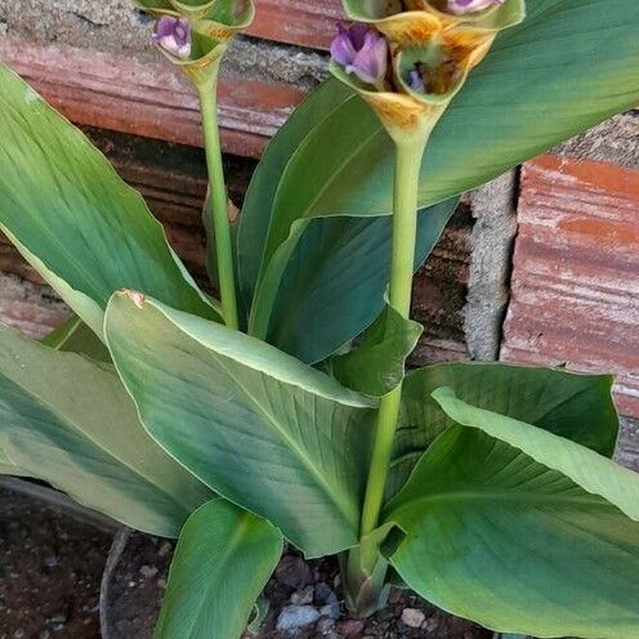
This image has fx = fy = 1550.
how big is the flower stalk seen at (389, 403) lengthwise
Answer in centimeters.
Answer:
27.1 cm
